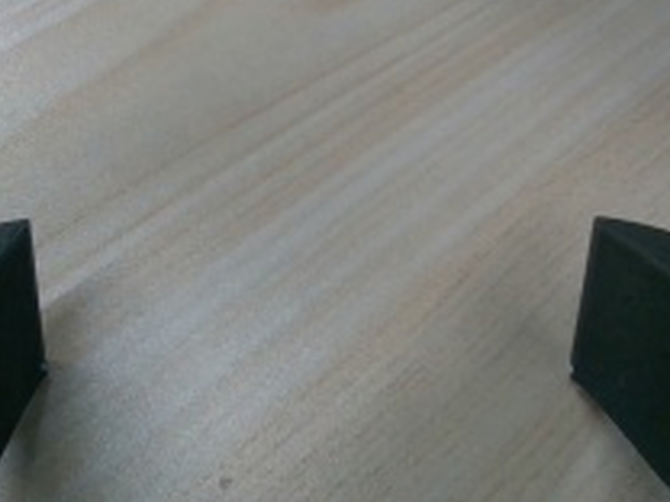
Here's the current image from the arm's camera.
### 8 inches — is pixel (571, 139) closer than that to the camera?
yes

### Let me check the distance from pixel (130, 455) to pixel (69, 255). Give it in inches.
1.3 inches

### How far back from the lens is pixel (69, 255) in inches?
4.4 inches

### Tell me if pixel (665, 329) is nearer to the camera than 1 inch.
no

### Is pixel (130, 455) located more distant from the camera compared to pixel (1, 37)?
no

